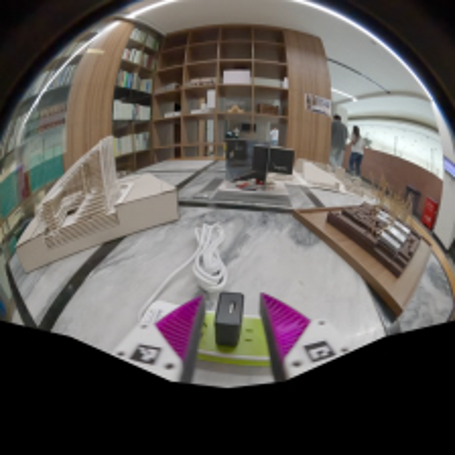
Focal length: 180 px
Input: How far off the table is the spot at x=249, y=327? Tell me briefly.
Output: It's 1.2 in up.
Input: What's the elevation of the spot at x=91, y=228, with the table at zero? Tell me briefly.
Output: Its height is 2.0 in.
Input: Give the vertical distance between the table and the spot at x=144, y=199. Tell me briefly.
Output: It's 3.2 in up.
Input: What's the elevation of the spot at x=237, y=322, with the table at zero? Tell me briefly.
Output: It's 3.3 in up.
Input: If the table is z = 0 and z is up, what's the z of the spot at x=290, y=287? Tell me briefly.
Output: It's 0.0 in up.
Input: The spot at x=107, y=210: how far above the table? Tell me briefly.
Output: Its height is 3.2 in.
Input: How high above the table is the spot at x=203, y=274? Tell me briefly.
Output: Its height is 1.4 in.
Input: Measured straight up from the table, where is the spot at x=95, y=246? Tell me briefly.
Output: Its height is 0.0 in.
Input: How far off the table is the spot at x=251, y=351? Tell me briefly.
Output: Its height is 1.2 in.
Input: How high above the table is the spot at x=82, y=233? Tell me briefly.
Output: It's 1.8 in up.
